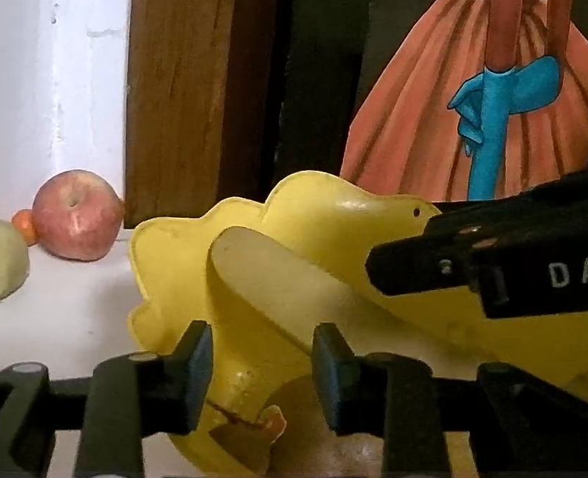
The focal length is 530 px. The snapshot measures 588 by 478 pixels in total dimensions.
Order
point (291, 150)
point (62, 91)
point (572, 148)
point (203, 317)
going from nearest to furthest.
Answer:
point (203, 317) < point (62, 91) < point (291, 150) < point (572, 148)

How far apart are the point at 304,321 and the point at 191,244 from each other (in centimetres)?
6.3

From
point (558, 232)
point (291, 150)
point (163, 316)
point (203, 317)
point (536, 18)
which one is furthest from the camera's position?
point (536, 18)

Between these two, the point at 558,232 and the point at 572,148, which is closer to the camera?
the point at 558,232

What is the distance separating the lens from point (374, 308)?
196 millimetres

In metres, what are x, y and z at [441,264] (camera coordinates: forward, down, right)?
(0.164, 0.008, 0.047)

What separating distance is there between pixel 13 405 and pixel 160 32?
1.107ft

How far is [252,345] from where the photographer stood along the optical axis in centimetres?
24.3

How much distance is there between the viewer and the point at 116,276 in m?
0.359

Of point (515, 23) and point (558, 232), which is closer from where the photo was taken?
point (558, 232)

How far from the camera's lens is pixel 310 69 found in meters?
0.602

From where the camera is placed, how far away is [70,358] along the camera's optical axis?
28.0 cm

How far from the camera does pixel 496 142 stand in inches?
31.21

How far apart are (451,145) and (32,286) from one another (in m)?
0.617

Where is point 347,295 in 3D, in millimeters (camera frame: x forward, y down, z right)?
(199, 21, 20)

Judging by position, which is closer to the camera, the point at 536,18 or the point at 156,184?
the point at 156,184

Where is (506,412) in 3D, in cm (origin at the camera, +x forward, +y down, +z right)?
(8.3, 3.0, 3.7)

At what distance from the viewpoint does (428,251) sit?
0.555ft

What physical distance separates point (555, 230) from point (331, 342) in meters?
0.061

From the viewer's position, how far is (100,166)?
41.8 cm

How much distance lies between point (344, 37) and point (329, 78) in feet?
0.177

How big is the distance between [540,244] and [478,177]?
74.8 centimetres

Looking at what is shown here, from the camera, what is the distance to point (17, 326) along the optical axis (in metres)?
0.293
